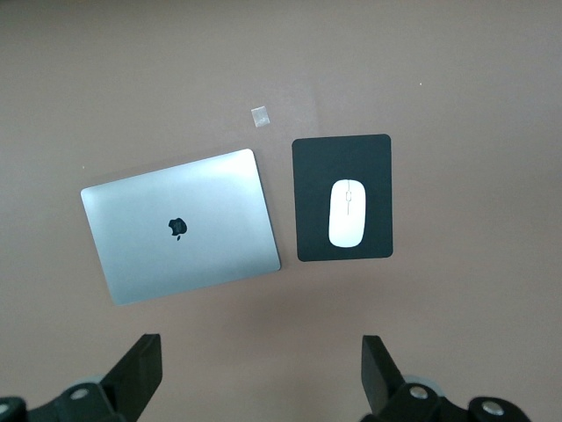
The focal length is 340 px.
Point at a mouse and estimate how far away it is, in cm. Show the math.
Position in the image: (348, 202)
Endpoints: (345, 247), (349, 180)
Size in the image = sqrt((349 - 345)^2 + (247 - 180)^2) = 67 px
Actual size: about 11.4 cm
Depth = focal length * actual size / size in the image = 340 * 11.4 / 67 = 57.9 cm
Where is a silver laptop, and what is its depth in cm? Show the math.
Position in the image: (184, 228)
Endpoints: (98, 249), (266, 209)
Size in the image = sqrt((266 - 98)^2 + (249 - 209)^2) = 173 px
Actual size: about 30.0 cm
Depth = focal length * actual size / size in the image = 340 * 30.0 / 173 = 59.0 cm
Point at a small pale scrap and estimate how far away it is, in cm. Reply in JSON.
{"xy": [260, 116], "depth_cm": 55.8}
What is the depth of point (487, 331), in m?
0.594
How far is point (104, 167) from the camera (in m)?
0.577
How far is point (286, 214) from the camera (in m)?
0.578
